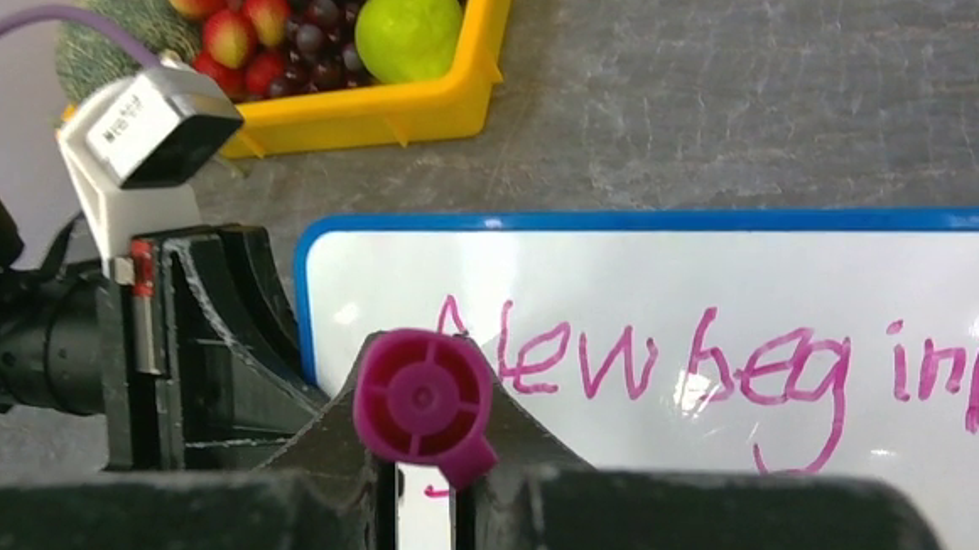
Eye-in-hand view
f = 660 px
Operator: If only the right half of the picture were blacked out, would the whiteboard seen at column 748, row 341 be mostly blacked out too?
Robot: yes
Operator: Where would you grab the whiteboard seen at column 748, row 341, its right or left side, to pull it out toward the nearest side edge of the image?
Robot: right
